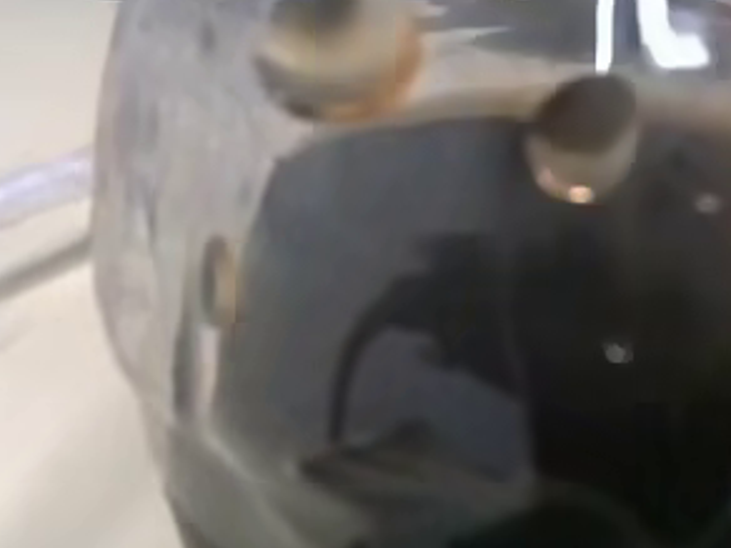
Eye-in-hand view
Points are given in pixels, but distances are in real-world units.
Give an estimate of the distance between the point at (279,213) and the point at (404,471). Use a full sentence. The real-world distance between the point at (279,213) and the point at (404,471) is approximately 5.3 cm.
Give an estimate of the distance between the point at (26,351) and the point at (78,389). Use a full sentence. The real-world distance between the point at (26,351) and the point at (78,389) is approximately 3.0 cm.
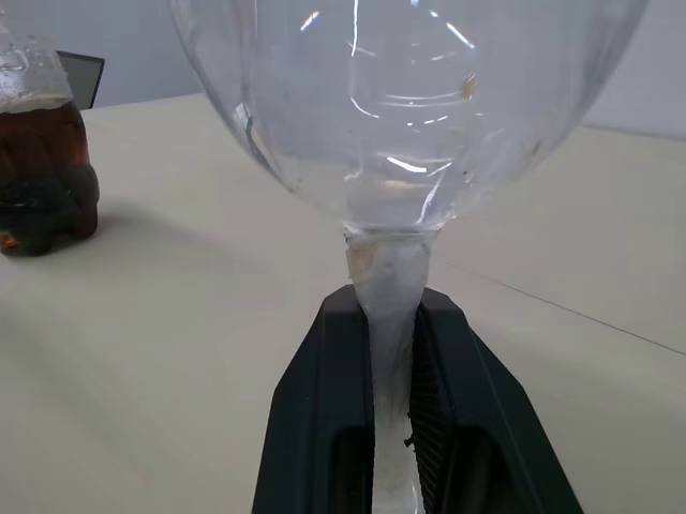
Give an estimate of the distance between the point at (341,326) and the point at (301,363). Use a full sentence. The real-world distance between the point at (341,326) and the point at (301,363) is approximately 1.0 cm.
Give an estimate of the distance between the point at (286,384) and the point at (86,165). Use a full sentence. The real-world distance between the point at (286,384) and the point at (86,165) is approximately 27.2 cm.
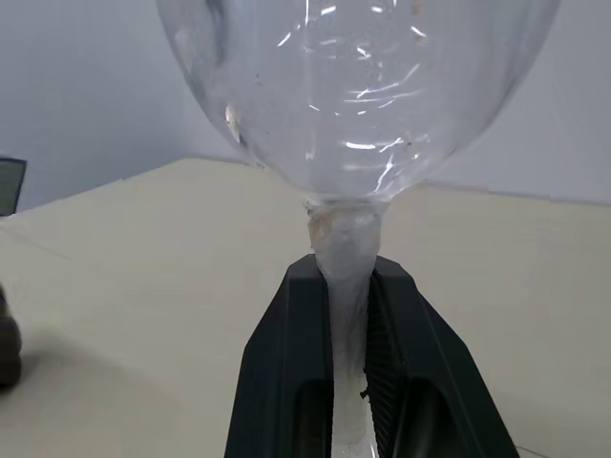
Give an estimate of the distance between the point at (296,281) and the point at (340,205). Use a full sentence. The real-world distance between the point at (296,281) and the point at (340,205) is approximately 1.9 cm.
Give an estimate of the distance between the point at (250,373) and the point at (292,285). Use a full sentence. The real-world distance between the point at (250,373) and the point at (292,285) is approximately 1.8 cm.
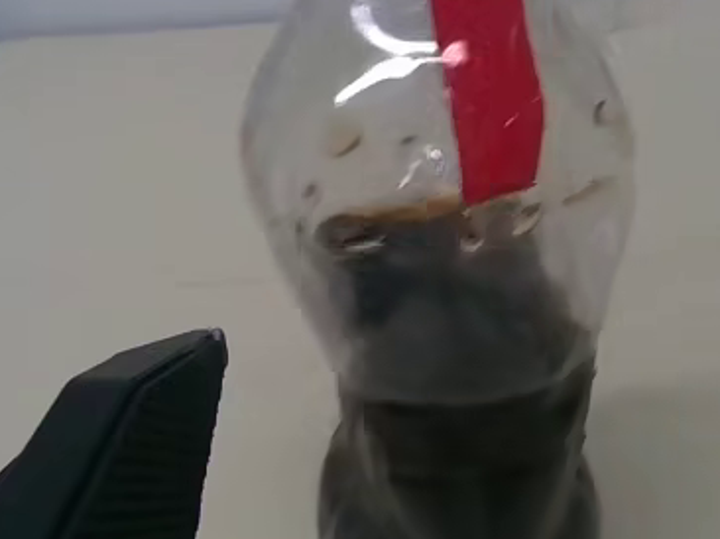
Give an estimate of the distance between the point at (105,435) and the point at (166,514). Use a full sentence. The real-world distance between the point at (105,435) and the point at (166,514) is approximately 1.3 cm.
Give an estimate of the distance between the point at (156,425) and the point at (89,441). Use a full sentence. The real-world distance between the point at (156,425) and the point at (89,441) is approximately 1.0 cm.
